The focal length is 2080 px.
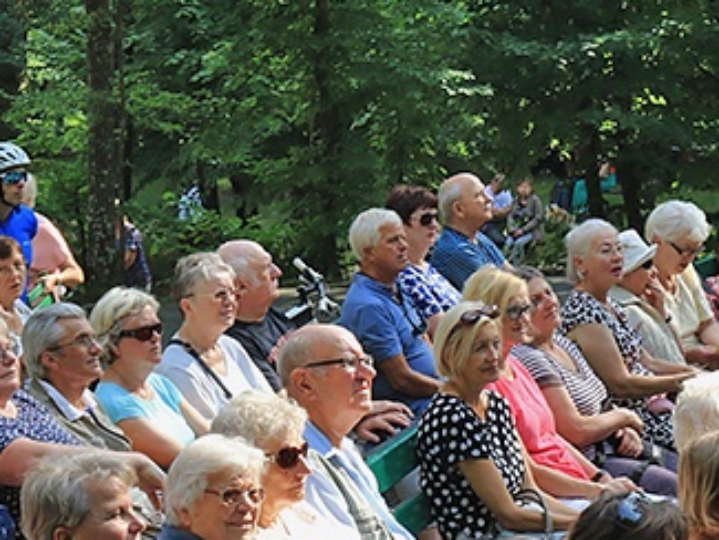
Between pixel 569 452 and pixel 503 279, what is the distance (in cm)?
61

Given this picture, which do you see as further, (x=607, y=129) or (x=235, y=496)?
(x=607, y=129)

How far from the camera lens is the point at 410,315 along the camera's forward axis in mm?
8114

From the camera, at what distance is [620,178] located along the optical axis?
17332 mm

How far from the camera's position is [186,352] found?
702 cm

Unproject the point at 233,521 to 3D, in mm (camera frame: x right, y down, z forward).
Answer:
(-289, 576, 4774)

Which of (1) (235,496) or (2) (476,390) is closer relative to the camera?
(1) (235,496)

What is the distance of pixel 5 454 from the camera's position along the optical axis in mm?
5854

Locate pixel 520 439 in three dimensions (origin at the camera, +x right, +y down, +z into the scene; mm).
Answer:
(515, 539, 6596)

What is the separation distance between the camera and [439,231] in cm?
884

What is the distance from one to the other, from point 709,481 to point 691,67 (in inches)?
496

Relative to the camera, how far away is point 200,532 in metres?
4.82

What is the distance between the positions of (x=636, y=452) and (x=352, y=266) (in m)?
7.06

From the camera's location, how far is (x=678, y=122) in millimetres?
16883

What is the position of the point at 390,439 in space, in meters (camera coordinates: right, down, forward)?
(0.10, 0.56, 6.92)

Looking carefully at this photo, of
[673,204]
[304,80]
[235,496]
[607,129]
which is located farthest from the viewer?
[607,129]

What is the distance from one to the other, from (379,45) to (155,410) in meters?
7.49

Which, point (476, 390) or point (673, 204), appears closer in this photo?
point (476, 390)

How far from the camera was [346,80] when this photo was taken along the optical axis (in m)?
13.8

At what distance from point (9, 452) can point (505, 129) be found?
1143 cm

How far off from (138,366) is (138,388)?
94 mm

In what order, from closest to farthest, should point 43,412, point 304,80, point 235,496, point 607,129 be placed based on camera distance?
point 235,496 < point 43,412 < point 304,80 < point 607,129

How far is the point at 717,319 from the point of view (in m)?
8.93
